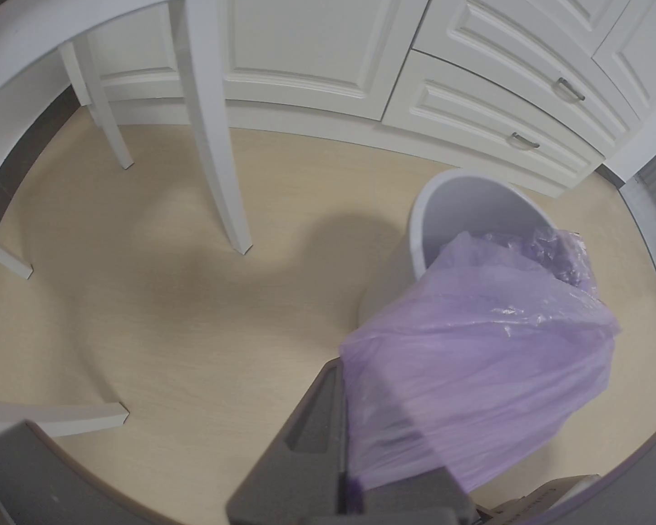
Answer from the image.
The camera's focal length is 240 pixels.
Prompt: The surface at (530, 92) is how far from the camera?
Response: Somewhere near 32.4 centimeters.

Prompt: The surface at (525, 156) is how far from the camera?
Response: Somewhere near 49.7 centimeters.

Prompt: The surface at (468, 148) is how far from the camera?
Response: Somewhere near 52.2 centimeters.

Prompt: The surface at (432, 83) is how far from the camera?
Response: Somewhere near 37.1 centimeters.

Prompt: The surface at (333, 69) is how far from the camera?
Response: Somewhere near 36.9 centimeters.

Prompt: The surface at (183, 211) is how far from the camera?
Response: Somewhere near 40.6 centimeters.

